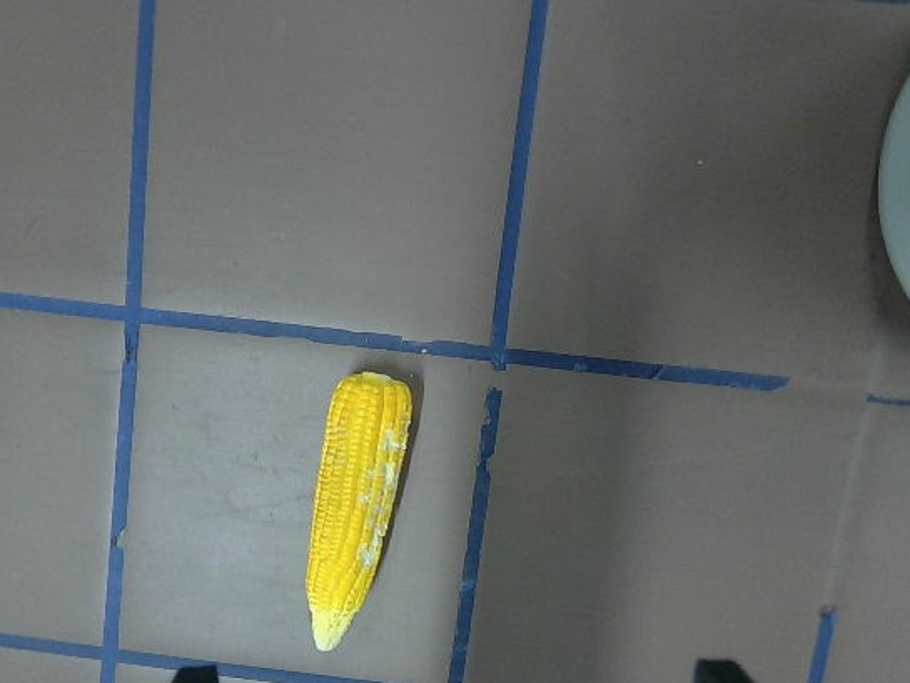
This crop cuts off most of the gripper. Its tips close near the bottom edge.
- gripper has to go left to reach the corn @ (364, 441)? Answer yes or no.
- yes
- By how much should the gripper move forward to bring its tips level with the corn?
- 30.6 cm
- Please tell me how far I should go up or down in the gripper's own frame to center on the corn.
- 0.2 cm up
